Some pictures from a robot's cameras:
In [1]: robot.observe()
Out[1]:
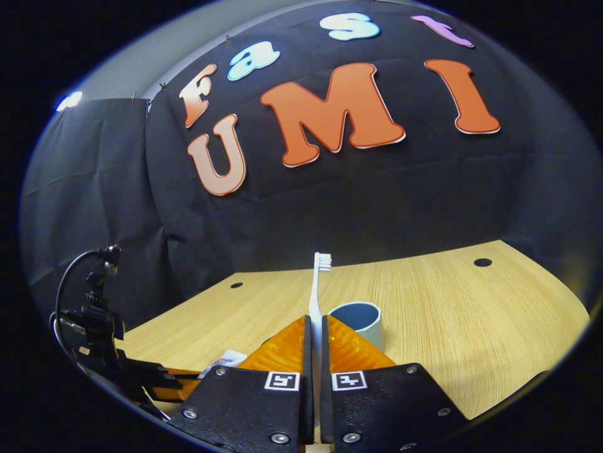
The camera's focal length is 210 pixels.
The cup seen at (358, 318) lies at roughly 10.0 in from the camera.
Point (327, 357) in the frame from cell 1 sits 3.1 in from the camera.
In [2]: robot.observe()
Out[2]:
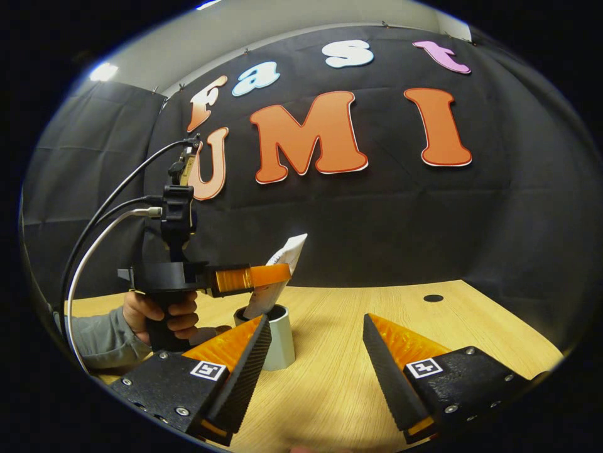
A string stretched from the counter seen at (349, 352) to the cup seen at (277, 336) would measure 4.5 in.
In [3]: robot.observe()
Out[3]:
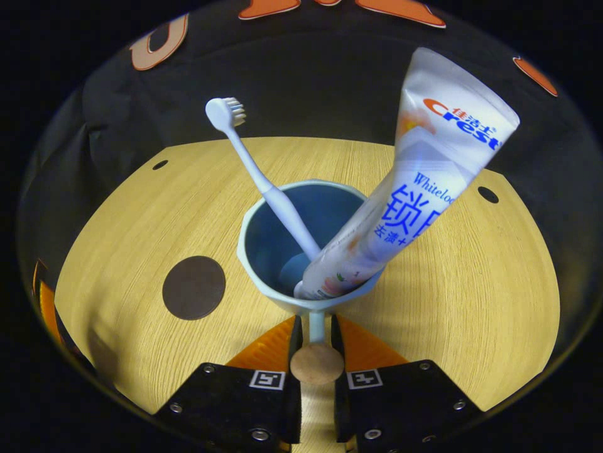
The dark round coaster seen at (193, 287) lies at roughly 7.1 in from the camera.
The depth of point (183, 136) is 19.3 in.
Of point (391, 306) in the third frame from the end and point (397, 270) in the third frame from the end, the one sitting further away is point (397, 270) in the third frame from the end.
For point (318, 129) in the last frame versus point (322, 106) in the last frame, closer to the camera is point (322, 106) in the last frame.
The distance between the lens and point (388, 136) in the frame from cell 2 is 18.4 in.
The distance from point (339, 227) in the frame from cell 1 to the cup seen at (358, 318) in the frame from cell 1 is 15.5 in.
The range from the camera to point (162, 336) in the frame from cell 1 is 14.6 in.
